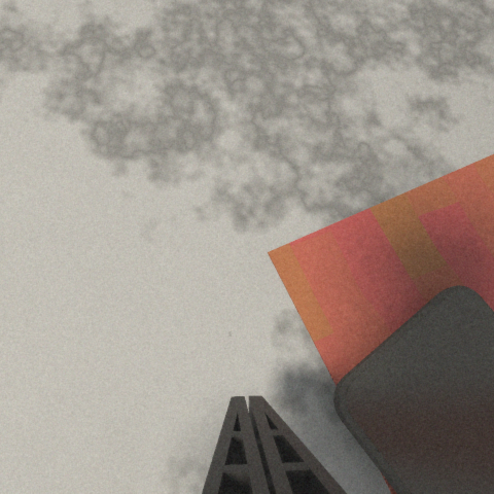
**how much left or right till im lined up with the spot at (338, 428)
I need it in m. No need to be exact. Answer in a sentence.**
Measured left/right from the fingertips, the spot at (338, 428) sits 0.04 m right.

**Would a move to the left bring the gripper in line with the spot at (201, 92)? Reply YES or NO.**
YES.

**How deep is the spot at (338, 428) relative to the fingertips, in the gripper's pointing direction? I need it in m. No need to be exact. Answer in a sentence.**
Along the tool axis, the spot at (338, 428) sits beyond the tool tip by 0.04 m.

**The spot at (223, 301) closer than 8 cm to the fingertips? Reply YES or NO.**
YES.

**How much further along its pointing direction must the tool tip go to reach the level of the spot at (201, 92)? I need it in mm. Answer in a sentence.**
For the fingertips to be even with the spot at (201, 92), the arm must advance 93 mm.

